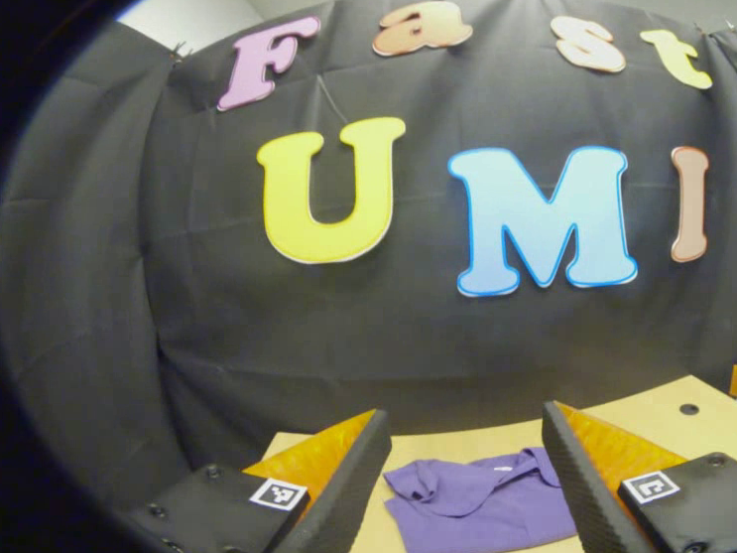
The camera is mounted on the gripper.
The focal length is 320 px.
How much distance separates the camera from the point at (518,126)?
465 millimeters.

Is the black cloth wall at (442,329) more than 1000 millimeters from where the picture was taken?
No.

distance from the purple garment at (477,507) to the black cloth wall at (442,329)?
350 millimeters.

